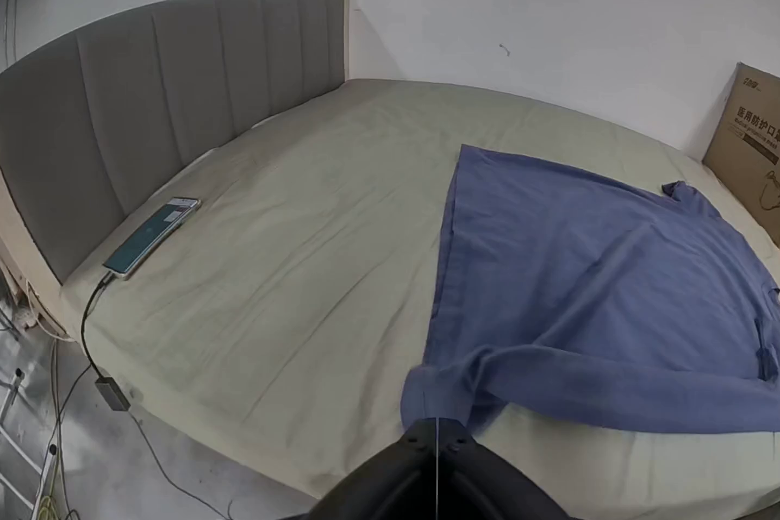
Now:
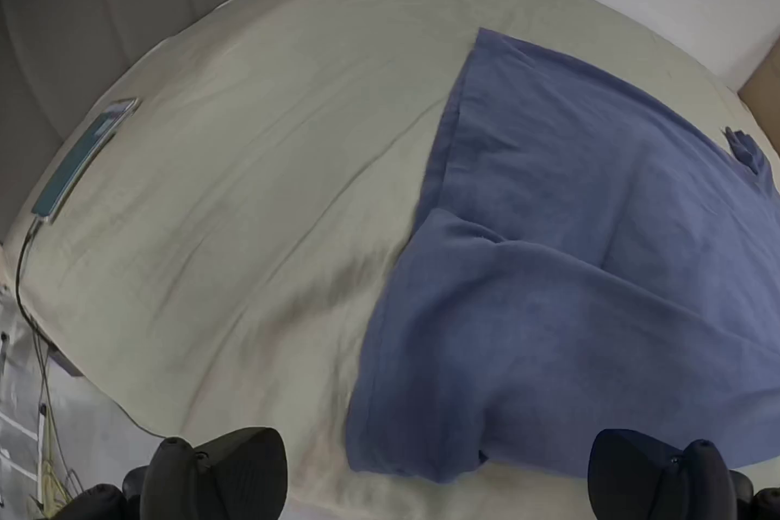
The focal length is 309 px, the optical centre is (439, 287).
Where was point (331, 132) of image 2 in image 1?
[352, 245]
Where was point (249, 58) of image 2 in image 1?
[287, 183]
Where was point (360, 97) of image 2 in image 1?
[370, 220]
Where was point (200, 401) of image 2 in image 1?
[264, 402]
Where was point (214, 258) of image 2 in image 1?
[278, 320]
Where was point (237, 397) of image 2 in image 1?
[291, 399]
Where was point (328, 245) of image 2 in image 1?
[353, 315]
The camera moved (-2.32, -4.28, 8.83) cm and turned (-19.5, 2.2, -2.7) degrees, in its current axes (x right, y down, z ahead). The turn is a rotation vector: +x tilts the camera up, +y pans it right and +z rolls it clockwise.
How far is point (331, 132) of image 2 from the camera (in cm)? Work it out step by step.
Same point in image 1: (352, 245)
Lens distortion: too large to triangulate
Estimated depth: about 18.2 cm
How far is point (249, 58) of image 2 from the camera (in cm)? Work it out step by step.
Same point in image 1: (287, 183)
Lens distortion: too large to triangulate
Estimated depth: about 21.9 cm
